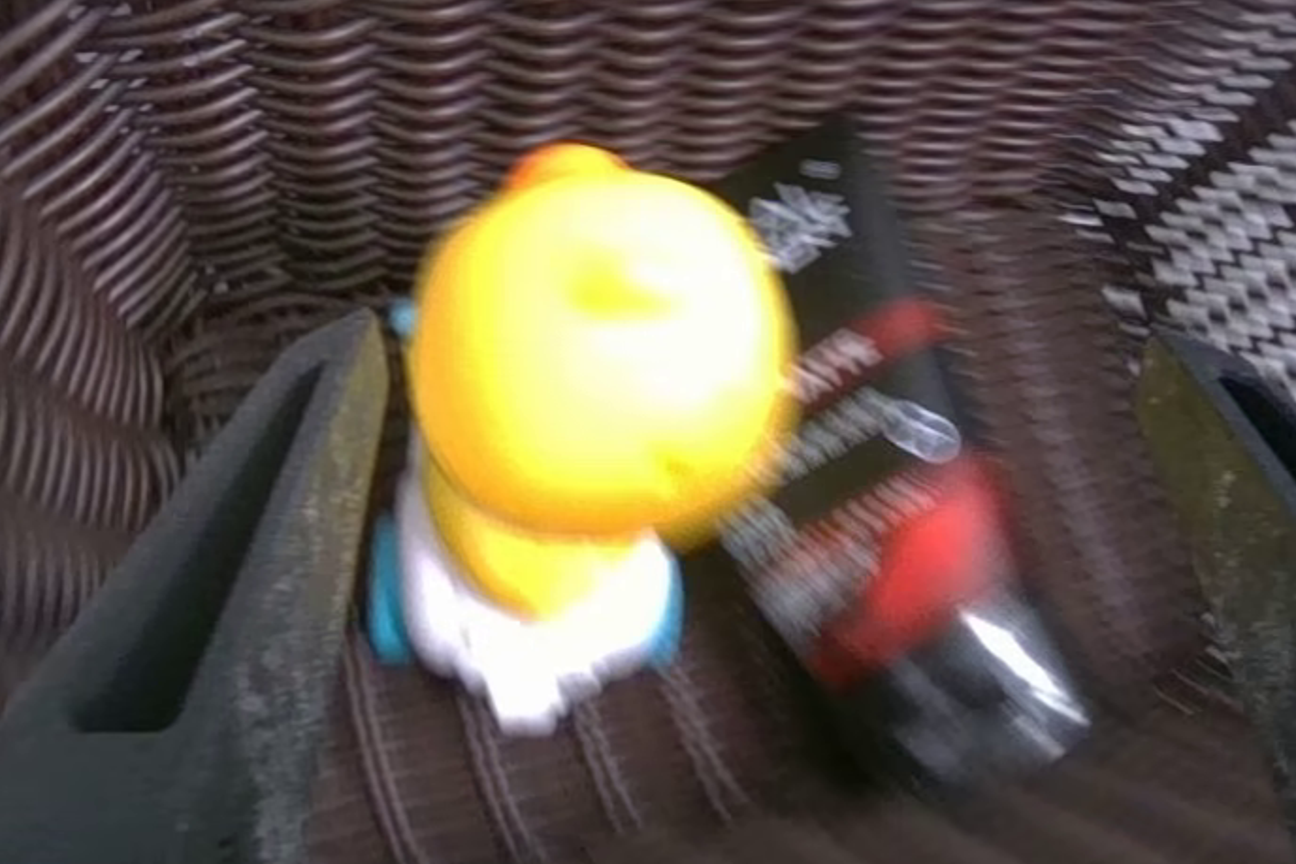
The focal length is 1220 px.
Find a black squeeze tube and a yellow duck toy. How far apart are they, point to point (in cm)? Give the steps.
Black squeeze tube: pixel (867, 548), depth ≈ 22.7 cm
Yellow duck toy: pixel (599, 332), depth ≈ 14.4 cm
Difference in the image plane ≈ 5.7 cm
Depth difference = 22.7 - 14.4 = 8.3 cm
Total distance = √(difference in the image plane² + depth difference²) = √(5.7² + 8.3²) = 10.1 cm
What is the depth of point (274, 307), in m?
0.256
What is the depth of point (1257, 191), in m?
0.280
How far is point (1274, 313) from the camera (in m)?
0.282
